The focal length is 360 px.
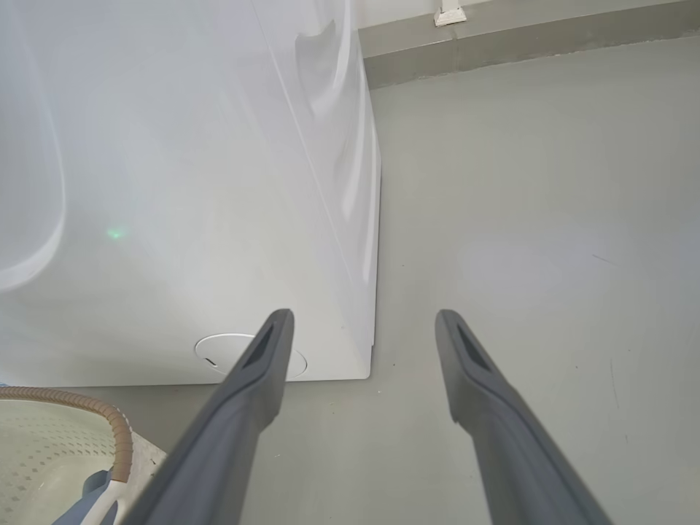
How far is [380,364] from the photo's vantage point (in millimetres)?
375

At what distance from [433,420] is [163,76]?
1.072 feet

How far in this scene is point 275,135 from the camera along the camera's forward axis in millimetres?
163

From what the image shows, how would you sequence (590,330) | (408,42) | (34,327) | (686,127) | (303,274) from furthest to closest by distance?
(408,42), (686,127), (590,330), (34,327), (303,274)

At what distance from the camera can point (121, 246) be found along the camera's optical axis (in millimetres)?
211

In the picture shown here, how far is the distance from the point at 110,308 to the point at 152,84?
199 millimetres

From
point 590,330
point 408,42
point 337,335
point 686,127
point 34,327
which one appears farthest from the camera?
point 408,42

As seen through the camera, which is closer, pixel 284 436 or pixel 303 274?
pixel 303 274

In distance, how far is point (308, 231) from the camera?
197mm

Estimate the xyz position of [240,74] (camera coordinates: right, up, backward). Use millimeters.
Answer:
(-42, 73, -137)

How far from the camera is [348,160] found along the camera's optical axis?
322 millimetres

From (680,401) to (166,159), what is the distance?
410 millimetres

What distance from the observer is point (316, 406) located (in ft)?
1.20

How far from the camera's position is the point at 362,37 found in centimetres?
78.7

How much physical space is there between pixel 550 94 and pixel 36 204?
28.61 inches

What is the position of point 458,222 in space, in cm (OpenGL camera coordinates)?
(14.8, 5.4, -48.1)

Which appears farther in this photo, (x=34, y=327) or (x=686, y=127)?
(x=686, y=127)

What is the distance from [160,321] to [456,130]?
1.798 feet

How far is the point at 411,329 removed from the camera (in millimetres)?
394

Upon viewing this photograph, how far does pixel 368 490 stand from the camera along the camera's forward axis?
30.6cm

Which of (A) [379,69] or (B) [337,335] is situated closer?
(B) [337,335]

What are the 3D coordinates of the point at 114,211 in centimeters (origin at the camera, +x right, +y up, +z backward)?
(-12.5, 2.7, -18.9)

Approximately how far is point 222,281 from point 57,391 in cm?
18.9
